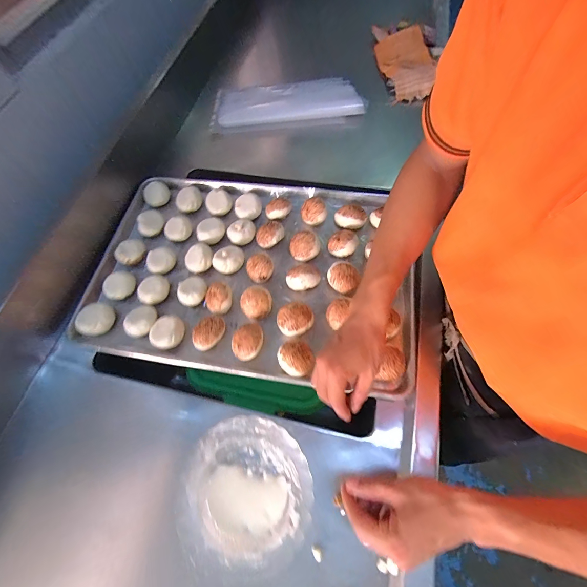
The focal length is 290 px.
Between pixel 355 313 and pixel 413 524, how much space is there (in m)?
0.22

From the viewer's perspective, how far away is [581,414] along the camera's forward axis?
0.24m

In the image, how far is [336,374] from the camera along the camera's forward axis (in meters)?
0.34

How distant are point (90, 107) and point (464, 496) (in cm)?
95.8

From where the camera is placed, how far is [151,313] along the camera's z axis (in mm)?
533

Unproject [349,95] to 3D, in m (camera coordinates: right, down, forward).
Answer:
(0.154, -0.544, 0.805)

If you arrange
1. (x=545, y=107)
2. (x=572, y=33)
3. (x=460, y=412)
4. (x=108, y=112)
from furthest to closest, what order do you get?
(x=108, y=112)
(x=460, y=412)
(x=545, y=107)
(x=572, y=33)

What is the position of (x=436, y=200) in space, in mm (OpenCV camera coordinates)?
(181, -118, 371)

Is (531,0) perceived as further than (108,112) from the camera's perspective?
No

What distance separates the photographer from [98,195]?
65.0 centimetres

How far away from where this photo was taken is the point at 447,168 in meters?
0.36

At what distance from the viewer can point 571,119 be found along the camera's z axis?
0.641 feet

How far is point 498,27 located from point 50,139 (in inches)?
31.97

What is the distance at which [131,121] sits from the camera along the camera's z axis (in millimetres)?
775

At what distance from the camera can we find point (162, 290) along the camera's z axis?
55.1 centimetres

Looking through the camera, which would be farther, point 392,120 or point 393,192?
point 392,120

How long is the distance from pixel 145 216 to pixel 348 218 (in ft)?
1.39

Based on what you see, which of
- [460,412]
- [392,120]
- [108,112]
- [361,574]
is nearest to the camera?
[361,574]

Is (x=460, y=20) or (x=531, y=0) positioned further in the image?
(x=460, y=20)

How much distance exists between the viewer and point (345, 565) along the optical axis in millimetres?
383

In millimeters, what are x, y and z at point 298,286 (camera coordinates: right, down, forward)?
(9, -12, 527)

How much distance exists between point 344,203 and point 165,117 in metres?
0.61

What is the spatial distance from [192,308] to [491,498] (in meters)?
0.49
